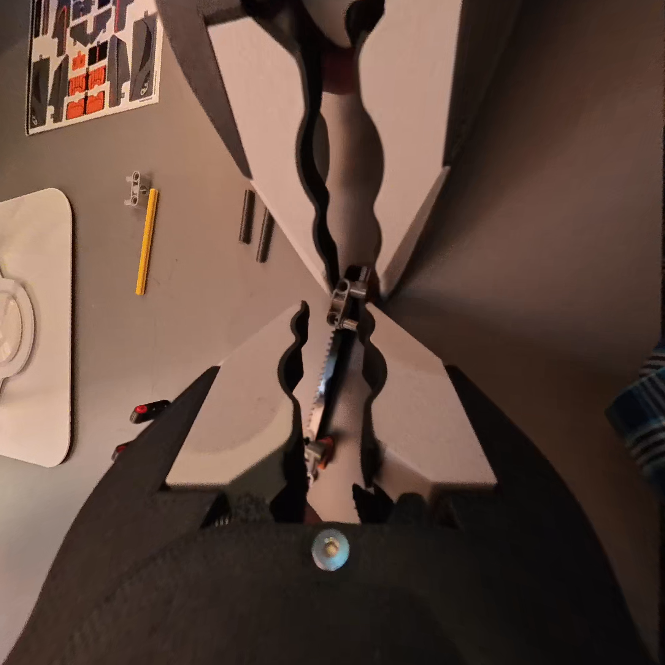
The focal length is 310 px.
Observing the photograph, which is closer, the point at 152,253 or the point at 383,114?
the point at 383,114

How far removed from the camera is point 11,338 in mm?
258

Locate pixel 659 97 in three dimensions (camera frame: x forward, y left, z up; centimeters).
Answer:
(11.5, -12.2, 8.7)

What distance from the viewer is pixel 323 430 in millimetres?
164

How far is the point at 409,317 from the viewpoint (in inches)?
5.82

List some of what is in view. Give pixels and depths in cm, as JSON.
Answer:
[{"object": "toothed rack assembly", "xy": [325, 374], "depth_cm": 15.7}]

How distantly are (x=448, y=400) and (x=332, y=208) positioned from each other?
0.400ft

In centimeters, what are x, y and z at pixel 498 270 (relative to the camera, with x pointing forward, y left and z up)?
(13.4, -7.3, 2.7)

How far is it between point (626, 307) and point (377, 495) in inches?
5.22

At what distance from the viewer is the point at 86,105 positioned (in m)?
0.241

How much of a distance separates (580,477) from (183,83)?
1.010 feet

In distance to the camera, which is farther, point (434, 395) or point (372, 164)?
point (372, 164)

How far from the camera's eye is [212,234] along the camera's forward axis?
194 millimetres

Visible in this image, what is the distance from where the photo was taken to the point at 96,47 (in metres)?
0.237

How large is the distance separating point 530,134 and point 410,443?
141 mm

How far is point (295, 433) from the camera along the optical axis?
7.2 centimetres

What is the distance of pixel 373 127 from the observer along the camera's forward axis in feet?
0.513

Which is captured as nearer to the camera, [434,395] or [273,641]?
[273,641]
